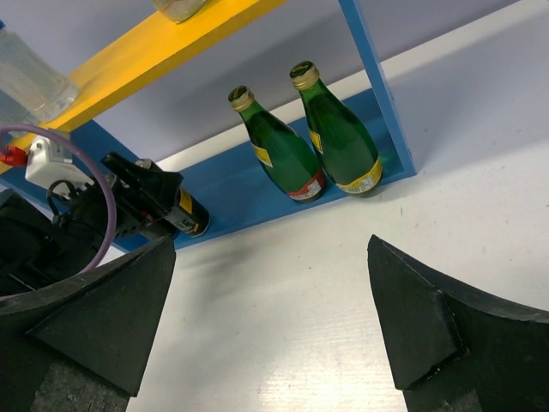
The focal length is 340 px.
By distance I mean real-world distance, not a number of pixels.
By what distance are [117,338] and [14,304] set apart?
0.033m

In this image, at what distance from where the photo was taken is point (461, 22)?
0.554 meters

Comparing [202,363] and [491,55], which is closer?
[202,363]

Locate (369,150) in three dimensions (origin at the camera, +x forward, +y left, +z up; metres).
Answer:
(0.395, -0.103, 0.063)

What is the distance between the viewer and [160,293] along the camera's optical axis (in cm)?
13.4

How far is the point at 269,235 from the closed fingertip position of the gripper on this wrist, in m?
0.357

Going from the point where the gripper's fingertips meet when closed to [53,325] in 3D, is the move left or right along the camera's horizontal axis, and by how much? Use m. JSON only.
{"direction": "left", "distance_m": 0.045}

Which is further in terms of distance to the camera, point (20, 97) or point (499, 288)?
point (20, 97)

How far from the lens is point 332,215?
467mm

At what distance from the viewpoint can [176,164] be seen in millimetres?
770

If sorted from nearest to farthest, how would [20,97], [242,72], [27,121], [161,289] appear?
1. [161,289]
2. [20,97]
3. [27,121]
4. [242,72]

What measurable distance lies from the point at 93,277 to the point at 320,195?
0.399m

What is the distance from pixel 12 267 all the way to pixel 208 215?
29.1cm

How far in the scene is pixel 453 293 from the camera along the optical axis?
8.3cm

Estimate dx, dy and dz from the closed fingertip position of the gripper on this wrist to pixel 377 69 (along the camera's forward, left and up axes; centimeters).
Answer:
(17.0, -9.6, 14.6)

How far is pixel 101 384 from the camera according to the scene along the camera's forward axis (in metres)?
0.092

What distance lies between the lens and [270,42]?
59.6 centimetres

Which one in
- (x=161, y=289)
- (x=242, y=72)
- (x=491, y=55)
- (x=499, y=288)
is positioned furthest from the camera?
(x=242, y=72)

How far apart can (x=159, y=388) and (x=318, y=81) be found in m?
0.436

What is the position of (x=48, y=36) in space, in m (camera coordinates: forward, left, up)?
(0.597, 0.417, 0.300)

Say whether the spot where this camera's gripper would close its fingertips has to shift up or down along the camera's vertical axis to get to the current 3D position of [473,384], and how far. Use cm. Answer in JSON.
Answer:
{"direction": "down", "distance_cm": 1.8}

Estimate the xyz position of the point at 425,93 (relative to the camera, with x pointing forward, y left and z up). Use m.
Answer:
(0.508, -0.218, 0.168)

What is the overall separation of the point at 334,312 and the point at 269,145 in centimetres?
21.0

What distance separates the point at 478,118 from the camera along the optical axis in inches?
17.11

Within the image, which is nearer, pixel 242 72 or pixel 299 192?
pixel 299 192

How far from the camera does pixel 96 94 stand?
37.5 centimetres

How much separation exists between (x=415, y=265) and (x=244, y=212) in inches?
17.85
